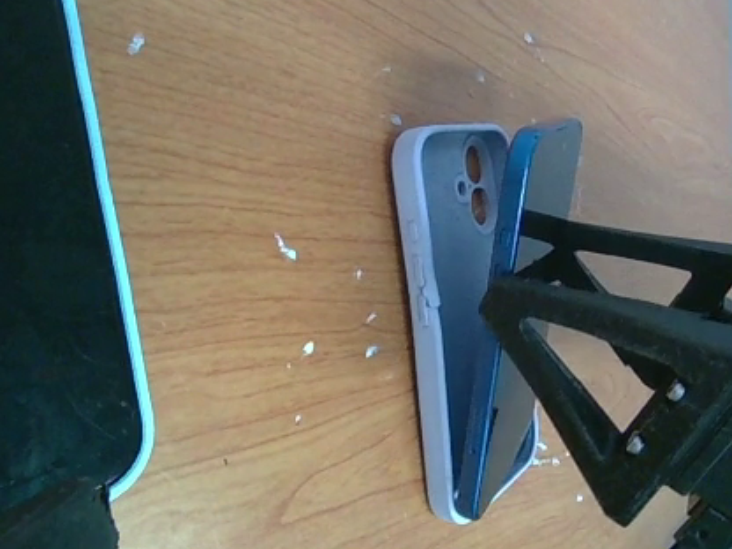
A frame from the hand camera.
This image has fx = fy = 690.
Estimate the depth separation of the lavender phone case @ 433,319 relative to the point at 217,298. 5.7 centimeters
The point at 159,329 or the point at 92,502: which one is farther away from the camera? the point at 159,329
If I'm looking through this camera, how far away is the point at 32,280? 14.0 centimeters
